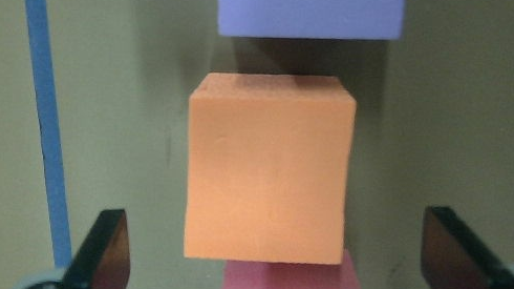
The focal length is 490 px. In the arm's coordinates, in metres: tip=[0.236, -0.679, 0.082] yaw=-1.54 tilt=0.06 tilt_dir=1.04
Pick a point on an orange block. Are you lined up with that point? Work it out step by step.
Orange block: pixel (271, 136)
Where the gripper would land: (274, 198)
Gap right in the picture ≈ -0.001 m
Gap up in the picture ≈ 0.023 m
Picture right, in the arm's axes = (cos(yaw), sin(yaw)) = (cos(-1.54), sin(-1.54)) = (0.031, -1.000)
Picture up, in the arm's axes = (-sin(yaw), cos(yaw)) = (1.000, 0.031)
Move = gap right · picture right + gap up · picture up = -0.001 · (0.031, -1.000) + 0.023 · (1.000, 0.031) = (0.023, 0.002) m
New position = tip + move = (0.236, -0.679) + (0.023, 0.002) = (0.259, -0.677) m
Distance to move = √(0.023² + 0.002²) = 0.023 m
Lined up (within 0.02 m)? 0.023 ≥ 0.02, so no
